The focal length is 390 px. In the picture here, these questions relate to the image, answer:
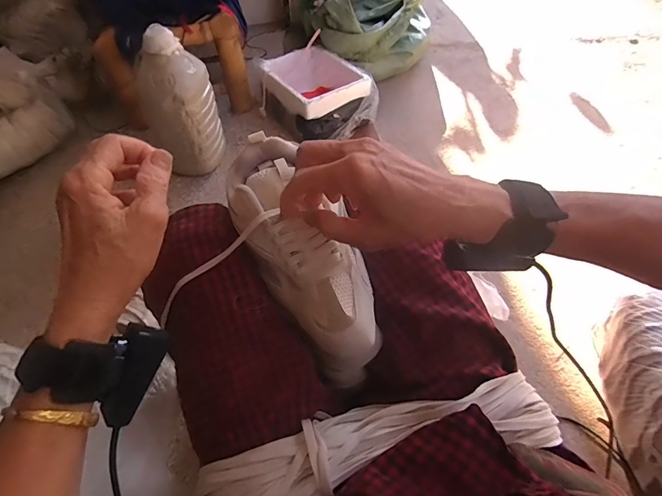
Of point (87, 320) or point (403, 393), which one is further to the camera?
point (403, 393)

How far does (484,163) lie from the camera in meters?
1.291

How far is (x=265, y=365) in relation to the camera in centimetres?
35.2

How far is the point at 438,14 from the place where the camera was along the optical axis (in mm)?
2055

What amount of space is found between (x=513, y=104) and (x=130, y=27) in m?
1.372

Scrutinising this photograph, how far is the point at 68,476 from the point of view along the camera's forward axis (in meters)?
0.216

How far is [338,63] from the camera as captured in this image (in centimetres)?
139.2

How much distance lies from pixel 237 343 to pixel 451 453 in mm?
196

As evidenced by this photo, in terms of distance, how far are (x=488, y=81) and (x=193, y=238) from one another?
1625 millimetres

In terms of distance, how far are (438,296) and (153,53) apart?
0.987 metres

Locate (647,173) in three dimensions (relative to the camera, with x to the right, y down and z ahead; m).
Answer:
(1.026, -0.243, 1.319)

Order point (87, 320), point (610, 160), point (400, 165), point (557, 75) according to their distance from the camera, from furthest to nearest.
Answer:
point (557, 75)
point (610, 160)
point (400, 165)
point (87, 320)

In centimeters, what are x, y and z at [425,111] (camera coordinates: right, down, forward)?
(35.3, -51.4, 147.6)

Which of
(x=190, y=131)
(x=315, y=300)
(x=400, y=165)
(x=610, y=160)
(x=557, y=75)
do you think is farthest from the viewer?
(x=557, y=75)

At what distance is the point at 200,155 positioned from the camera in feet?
3.750

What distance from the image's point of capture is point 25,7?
129.8cm

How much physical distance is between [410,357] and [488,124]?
4.242ft

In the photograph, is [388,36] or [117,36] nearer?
[117,36]

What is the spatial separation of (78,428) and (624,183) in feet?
5.120

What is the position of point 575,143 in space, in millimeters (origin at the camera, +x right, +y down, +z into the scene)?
(849, -365, 1402)

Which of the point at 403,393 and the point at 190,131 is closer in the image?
the point at 403,393

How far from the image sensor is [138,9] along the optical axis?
118.4 cm

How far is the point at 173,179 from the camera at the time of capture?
1201mm
